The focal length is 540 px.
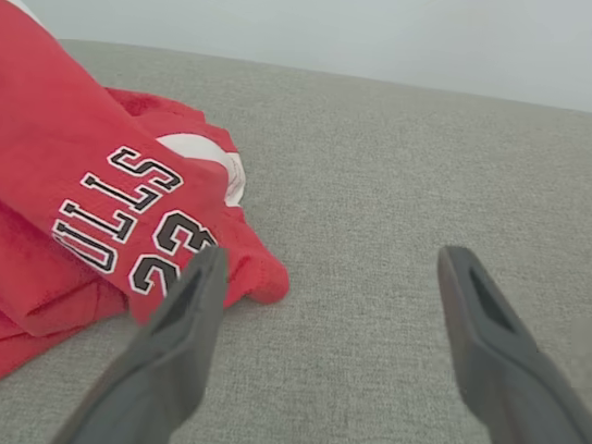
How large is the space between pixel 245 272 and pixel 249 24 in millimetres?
447

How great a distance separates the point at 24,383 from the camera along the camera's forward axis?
20.8cm

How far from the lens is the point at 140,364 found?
7.8 cm

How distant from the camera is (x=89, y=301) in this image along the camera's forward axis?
0.206m

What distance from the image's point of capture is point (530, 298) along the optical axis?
255 millimetres

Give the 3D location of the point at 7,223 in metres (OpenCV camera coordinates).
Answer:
(-0.100, 0.000, 0.189)

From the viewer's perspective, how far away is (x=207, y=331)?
9.0 centimetres

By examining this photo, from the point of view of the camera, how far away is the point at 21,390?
0.206m

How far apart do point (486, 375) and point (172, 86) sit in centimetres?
35.7

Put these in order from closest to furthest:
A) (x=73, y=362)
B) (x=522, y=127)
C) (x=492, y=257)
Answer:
(x=73, y=362)
(x=492, y=257)
(x=522, y=127)

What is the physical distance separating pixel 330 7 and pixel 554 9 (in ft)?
0.811

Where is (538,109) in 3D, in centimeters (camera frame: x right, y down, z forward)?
(20.5, -9.6, 43.8)

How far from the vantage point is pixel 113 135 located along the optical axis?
19.7 cm

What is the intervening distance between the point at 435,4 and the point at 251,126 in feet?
1.093

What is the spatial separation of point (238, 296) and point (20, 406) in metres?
0.089

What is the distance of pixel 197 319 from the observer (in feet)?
0.288

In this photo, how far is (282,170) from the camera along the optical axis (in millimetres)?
314

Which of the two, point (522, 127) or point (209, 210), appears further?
point (522, 127)

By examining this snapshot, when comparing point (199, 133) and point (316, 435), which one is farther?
point (199, 133)

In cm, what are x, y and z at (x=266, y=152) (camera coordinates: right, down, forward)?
(-1.9, -4.3, 32.7)

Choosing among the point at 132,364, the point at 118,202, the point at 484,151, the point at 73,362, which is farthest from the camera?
the point at 484,151

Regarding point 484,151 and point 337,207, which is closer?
point 337,207
